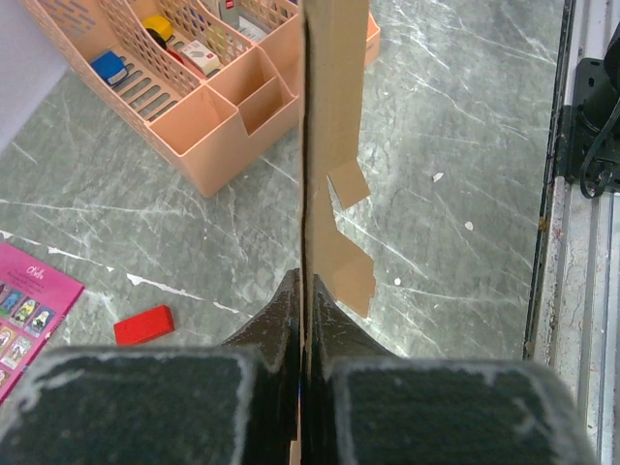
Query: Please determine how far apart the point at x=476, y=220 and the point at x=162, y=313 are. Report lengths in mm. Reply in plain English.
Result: Estimated: 362 mm.
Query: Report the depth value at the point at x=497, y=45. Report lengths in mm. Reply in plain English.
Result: I'd say 538 mm.
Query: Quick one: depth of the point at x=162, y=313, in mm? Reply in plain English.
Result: Somewhere near 403 mm.
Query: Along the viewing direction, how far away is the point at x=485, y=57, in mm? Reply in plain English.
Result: Roughly 530 mm from the viewpoint.
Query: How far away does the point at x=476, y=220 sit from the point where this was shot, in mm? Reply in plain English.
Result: It's roughly 430 mm from the lens.
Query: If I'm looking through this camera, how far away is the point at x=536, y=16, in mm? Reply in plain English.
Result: 556 mm or so.
